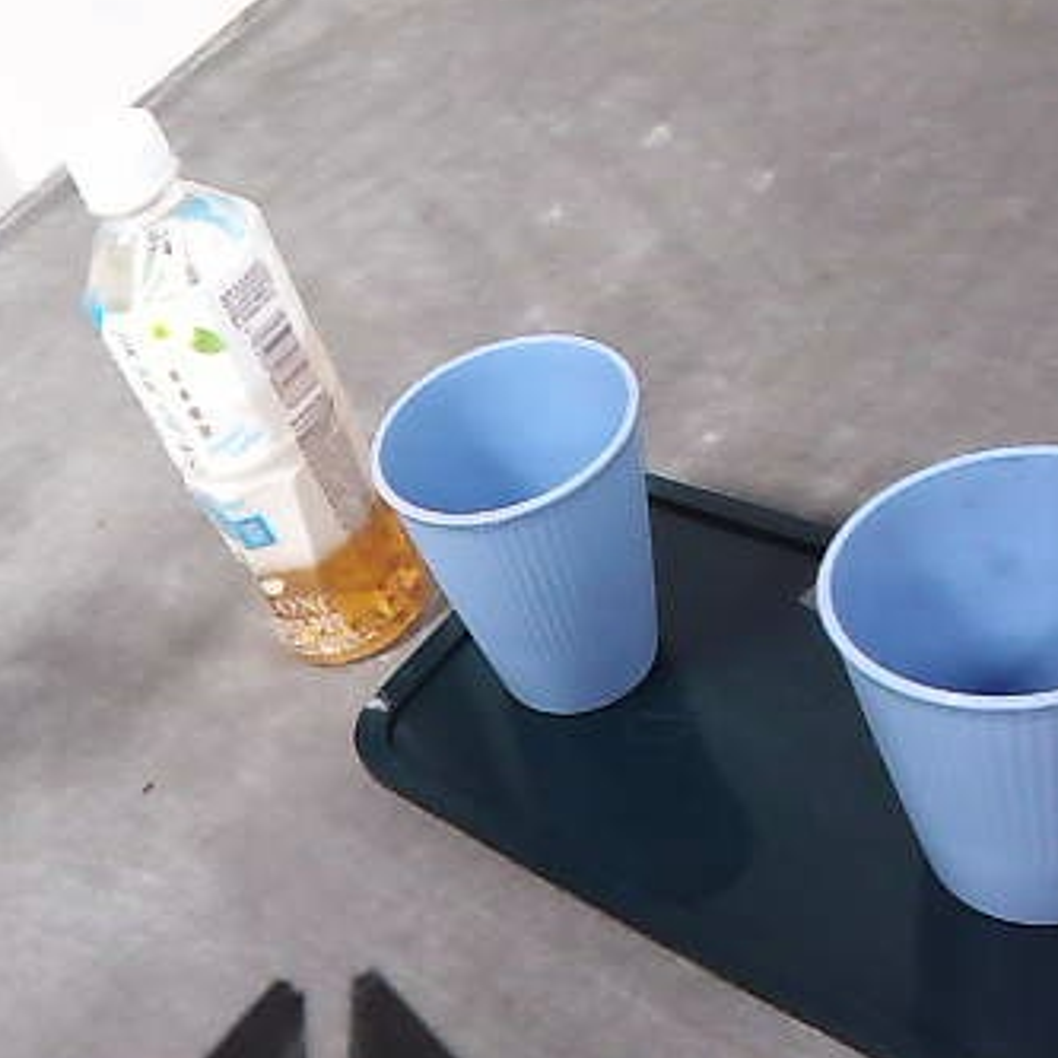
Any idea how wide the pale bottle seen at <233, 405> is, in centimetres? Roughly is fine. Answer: Roughly 7 centimetres
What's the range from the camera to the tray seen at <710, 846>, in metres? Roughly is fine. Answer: Roughly 0.43 metres
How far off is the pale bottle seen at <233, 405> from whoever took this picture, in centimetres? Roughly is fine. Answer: Roughly 48 centimetres
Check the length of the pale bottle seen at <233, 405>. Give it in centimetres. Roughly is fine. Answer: Roughly 21 centimetres
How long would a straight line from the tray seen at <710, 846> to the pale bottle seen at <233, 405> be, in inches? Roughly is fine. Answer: Roughly 8 inches
